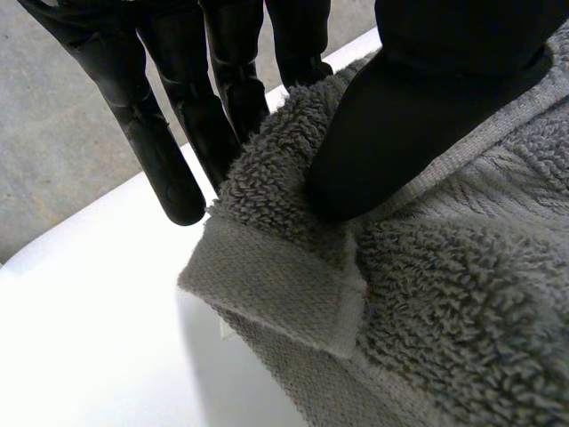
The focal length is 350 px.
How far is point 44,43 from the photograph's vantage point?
0.437 m

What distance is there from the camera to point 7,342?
274mm

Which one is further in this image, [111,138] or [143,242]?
[111,138]

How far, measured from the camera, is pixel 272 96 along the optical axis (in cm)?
53.8

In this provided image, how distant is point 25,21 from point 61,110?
0.347 ft

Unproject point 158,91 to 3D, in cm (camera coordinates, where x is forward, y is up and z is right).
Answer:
(50.5, 18.2, -18.4)

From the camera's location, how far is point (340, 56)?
55.7 cm

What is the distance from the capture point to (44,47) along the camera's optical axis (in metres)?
0.438

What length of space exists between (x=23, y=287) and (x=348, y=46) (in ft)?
1.859

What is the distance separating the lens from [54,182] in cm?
49.0

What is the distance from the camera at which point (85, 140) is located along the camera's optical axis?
1.606 feet

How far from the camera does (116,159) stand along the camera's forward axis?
513 mm

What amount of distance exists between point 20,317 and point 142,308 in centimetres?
13.9

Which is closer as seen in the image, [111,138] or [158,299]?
[158,299]

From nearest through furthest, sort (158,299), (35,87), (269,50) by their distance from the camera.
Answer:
(158,299), (35,87), (269,50)

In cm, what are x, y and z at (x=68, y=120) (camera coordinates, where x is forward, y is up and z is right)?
(47.3, 13.1, -29.7)

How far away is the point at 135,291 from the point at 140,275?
19 mm

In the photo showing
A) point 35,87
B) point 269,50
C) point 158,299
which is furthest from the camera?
point 269,50

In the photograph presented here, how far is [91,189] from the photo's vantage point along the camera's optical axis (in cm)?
51.1

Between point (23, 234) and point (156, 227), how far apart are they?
28.8 centimetres

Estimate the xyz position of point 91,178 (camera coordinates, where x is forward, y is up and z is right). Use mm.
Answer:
(507, 56, -284)

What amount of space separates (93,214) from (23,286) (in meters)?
0.122
